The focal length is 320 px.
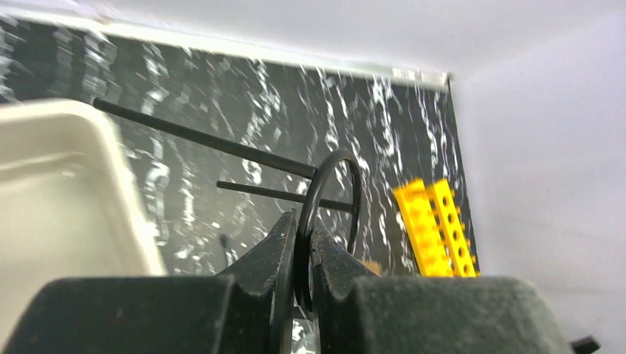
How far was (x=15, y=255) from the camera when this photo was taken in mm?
322

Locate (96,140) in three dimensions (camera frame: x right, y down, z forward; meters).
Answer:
(-0.176, -0.033, 0.264)

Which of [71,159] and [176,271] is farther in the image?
[176,271]

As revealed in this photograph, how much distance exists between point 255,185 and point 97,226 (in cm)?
20.4

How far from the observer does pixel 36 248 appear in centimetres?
33.1

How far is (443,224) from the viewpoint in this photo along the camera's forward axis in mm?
554

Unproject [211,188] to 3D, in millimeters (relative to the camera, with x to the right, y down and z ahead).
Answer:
(-132, 11, 440)

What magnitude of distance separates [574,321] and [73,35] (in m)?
0.954

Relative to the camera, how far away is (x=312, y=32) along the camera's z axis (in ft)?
1.682

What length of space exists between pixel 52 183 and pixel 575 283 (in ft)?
2.849

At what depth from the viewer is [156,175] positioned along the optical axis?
15.96 inches

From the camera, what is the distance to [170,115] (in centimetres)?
42.7

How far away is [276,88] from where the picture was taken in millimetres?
520

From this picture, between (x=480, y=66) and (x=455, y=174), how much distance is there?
10.20 inches

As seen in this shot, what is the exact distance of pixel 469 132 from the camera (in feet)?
2.534

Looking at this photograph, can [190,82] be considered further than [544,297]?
No

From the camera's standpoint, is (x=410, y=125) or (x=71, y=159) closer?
(x=71, y=159)
